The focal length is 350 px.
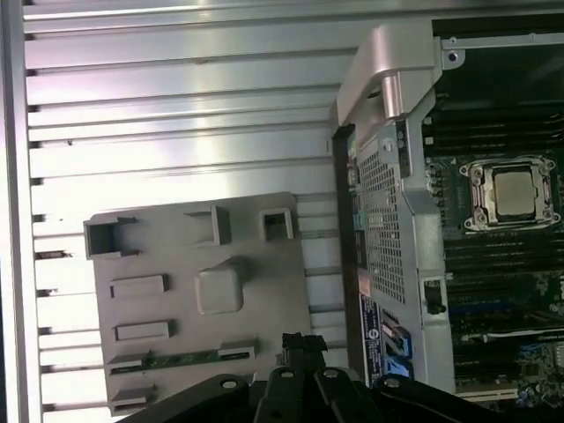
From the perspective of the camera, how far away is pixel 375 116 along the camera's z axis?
264mm

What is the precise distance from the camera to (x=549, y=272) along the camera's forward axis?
359 millimetres

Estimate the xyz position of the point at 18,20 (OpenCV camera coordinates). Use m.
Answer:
(-0.286, -0.214, 0.377)

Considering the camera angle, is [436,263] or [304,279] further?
[304,279]

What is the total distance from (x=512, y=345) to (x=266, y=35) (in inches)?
16.38

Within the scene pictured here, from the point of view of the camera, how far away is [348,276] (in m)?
0.36

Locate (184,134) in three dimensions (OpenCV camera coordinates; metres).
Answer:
(-0.103, -0.089, 0.376)

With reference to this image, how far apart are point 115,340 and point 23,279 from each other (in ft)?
0.41

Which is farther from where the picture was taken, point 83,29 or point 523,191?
point 83,29

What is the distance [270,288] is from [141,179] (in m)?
0.18

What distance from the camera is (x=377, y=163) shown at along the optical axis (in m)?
0.27

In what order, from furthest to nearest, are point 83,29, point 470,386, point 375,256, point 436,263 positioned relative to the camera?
point 83,29 > point 470,386 > point 375,256 > point 436,263

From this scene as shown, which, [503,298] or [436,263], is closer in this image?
[436,263]

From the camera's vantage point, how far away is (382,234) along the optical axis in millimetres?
267

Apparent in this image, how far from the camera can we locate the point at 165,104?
377mm

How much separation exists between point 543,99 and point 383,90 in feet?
0.80

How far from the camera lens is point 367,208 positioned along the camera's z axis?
303 mm

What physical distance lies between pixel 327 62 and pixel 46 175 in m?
0.33

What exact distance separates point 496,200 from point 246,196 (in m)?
0.26

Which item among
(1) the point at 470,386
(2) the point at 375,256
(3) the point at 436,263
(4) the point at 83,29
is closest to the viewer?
(3) the point at 436,263

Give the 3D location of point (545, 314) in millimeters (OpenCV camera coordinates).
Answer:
(272, 100, 355)

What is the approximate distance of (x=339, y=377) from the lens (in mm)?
108

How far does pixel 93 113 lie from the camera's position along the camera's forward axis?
0.38 metres
